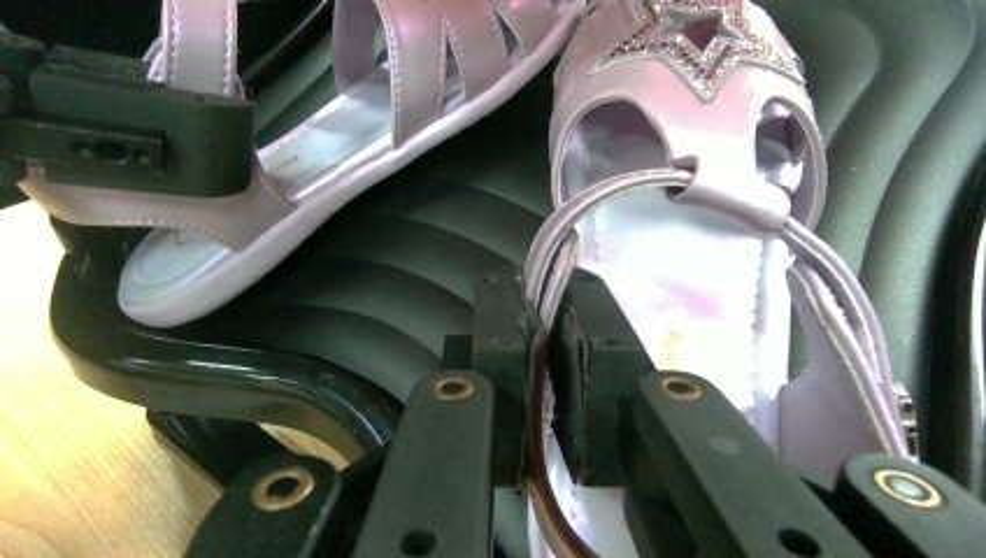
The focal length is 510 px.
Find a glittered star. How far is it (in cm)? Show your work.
Location: (694, 33)
Endpoints: (612, 49), (775, 49)
Span in pixels = 775 - 612 = 163 px
Actual span ≈ 3.2 cm
Distance = focal length * actual span / span in pixels = 510 * 3.2 / 163 = 10.0 cm
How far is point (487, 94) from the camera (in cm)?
15.7
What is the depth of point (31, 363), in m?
0.27
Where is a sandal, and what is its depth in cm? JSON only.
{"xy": [682, 119], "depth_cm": 9.4}
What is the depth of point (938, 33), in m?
0.16
